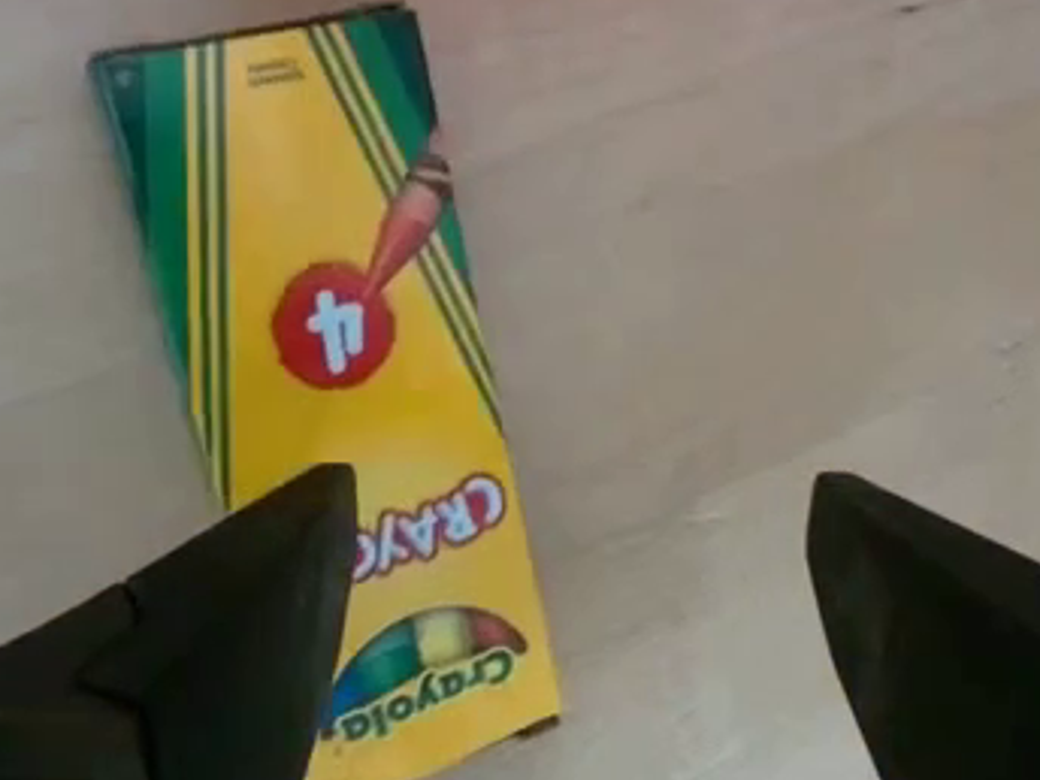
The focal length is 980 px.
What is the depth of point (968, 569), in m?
0.080
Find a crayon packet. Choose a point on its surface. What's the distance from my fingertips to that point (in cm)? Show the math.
Where the fingertips would meet: pixel (577, 510), depth ≈ 11.0 cm
Crayon packet: pixel (273, 119), depth ≈ 11.4 cm
Ahead = object depth − fingertip depth = 11.4 − 11.0 = 0.4 cm
Right of the fingertips ≈ -3.5 cm
Down from the fingertips ≈ -4.5 cm
Straight-line distance = √(ahead² + right² + down²) = √(0.4² + (-3.5)² + (-4.5)²) = 5.7 cm
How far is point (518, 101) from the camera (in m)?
0.136
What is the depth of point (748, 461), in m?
0.160
